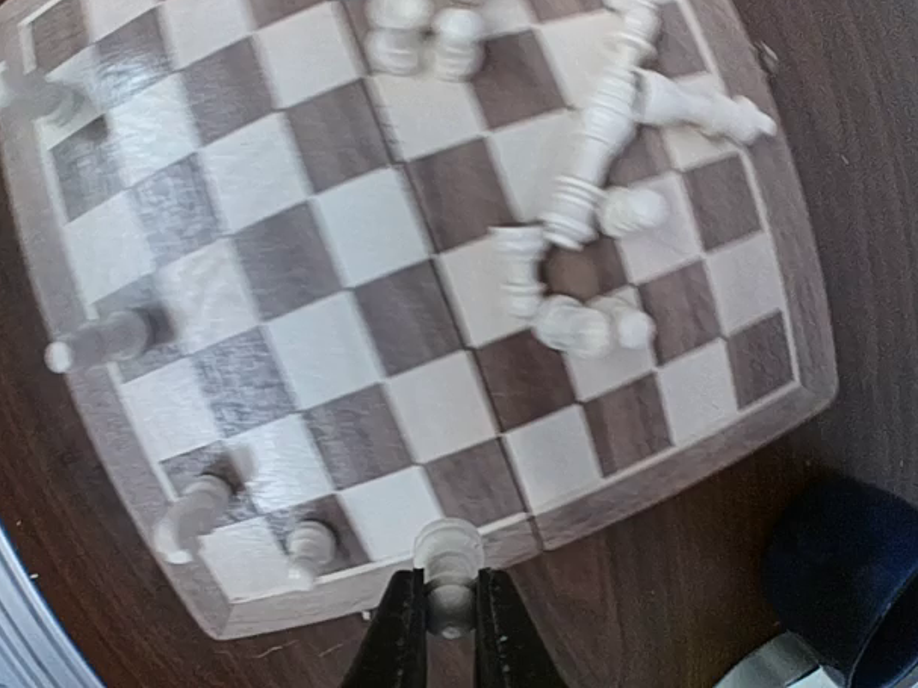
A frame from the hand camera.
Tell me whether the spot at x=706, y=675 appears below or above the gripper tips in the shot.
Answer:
below
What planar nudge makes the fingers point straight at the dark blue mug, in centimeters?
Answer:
17 to the right, 7 down
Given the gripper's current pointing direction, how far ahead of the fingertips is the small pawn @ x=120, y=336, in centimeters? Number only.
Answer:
6
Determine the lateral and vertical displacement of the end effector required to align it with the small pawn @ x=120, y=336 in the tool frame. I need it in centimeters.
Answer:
10 to the left, 3 up
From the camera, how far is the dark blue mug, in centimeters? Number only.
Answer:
16
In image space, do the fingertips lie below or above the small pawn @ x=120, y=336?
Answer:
below
